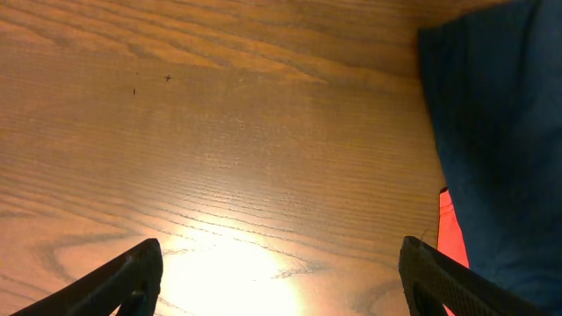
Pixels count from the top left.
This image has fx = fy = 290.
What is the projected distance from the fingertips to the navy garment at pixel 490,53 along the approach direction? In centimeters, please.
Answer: The navy garment at pixel 490,53 is 21.8 centimeters ahead.
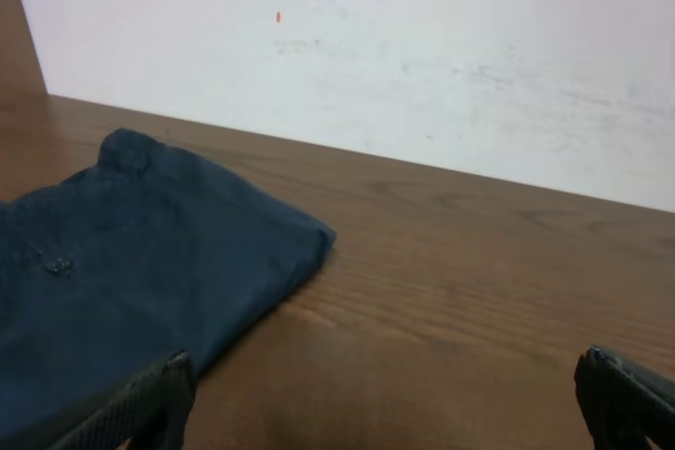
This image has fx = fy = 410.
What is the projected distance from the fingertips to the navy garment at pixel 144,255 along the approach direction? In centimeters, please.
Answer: The navy garment at pixel 144,255 is 20.0 centimeters ahead.
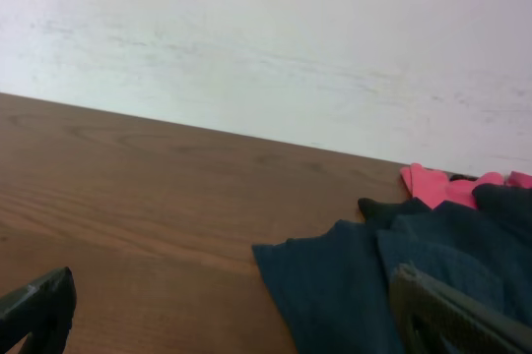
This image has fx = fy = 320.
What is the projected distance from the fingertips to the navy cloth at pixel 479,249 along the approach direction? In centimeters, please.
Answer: The navy cloth at pixel 479,249 is 21.6 centimeters ahead.
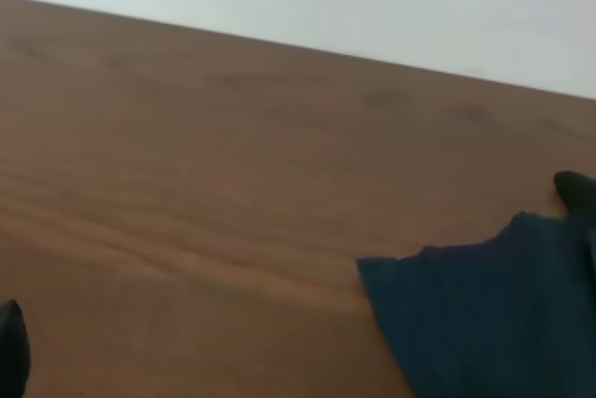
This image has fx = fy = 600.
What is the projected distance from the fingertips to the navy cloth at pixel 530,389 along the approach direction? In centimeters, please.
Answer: The navy cloth at pixel 530,389 is 13.7 centimeters ahead.
